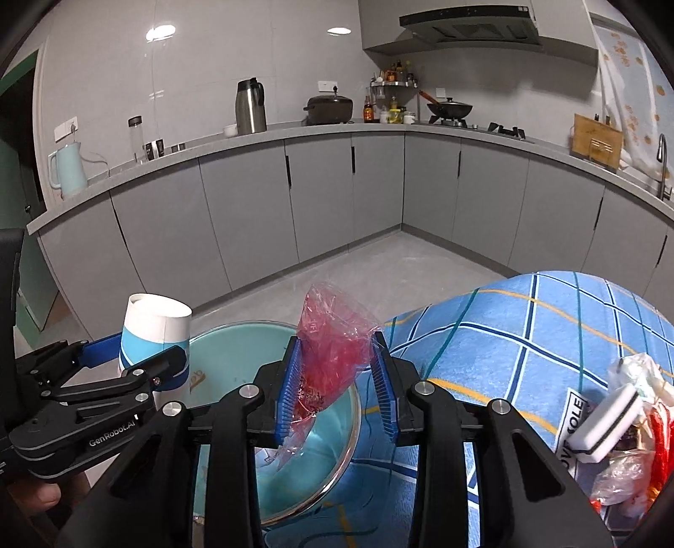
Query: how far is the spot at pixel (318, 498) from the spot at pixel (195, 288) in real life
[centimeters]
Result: about 116 centimeters
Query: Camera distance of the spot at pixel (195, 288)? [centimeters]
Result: about 110 centimeters
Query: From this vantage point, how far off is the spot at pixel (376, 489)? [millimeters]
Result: about 151 millimeters
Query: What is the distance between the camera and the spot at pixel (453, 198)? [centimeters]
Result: about 139 centimeters
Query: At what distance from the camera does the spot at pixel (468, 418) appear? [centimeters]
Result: about 6 centimeters
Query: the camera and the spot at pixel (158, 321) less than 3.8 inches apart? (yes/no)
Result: no
